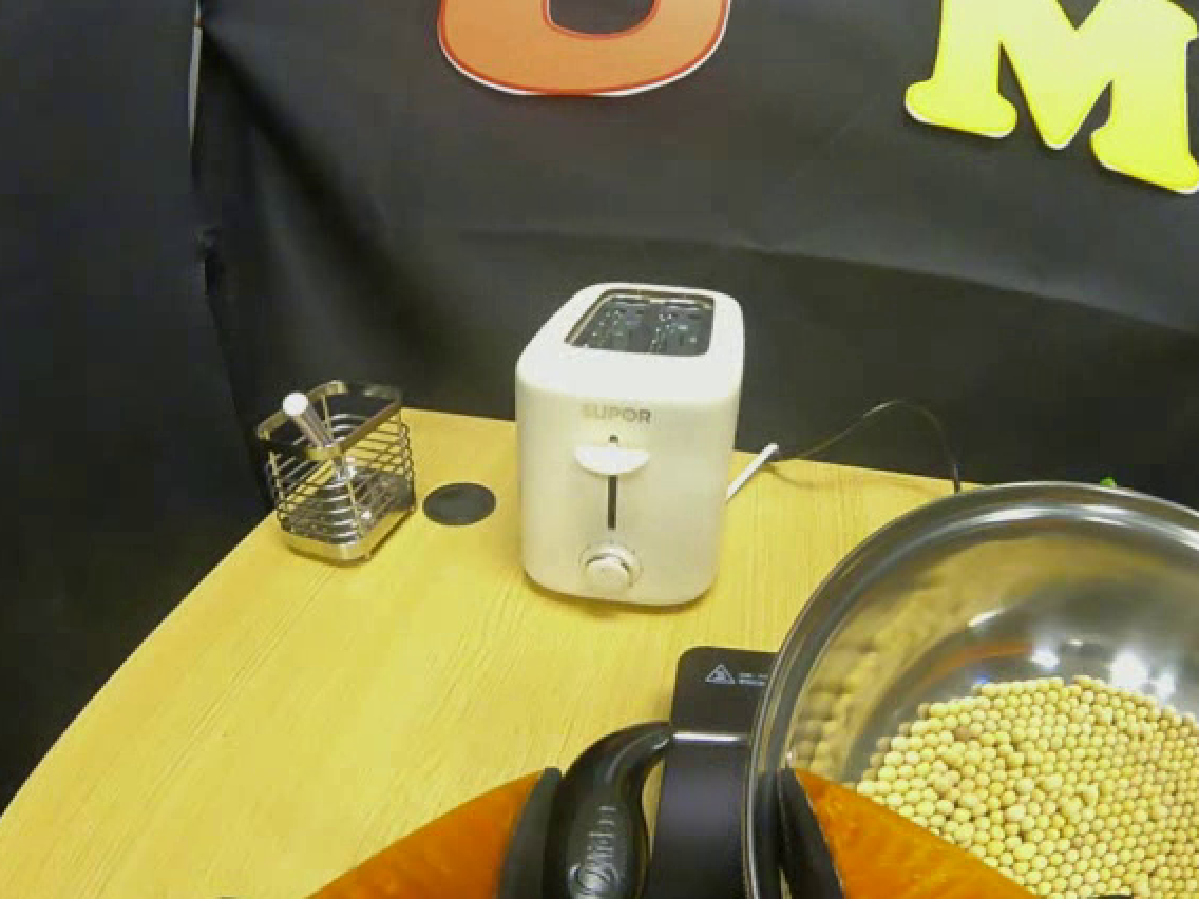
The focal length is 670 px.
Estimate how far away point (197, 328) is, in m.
0.528
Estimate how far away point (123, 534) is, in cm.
49.3
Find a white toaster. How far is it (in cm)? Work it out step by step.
Position in the image: (634, 357)
Edges: (517, 428), (731, 454)
Size in pixels = √((731 − 517)² + (454 − 428)²) = 216 px
Physical size ≈ 11.1 cm
Distance from the camera = focal length × physical size / size in pixels = 670 × 11.1 / 216 = 34.4 cm
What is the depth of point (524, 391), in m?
0.332
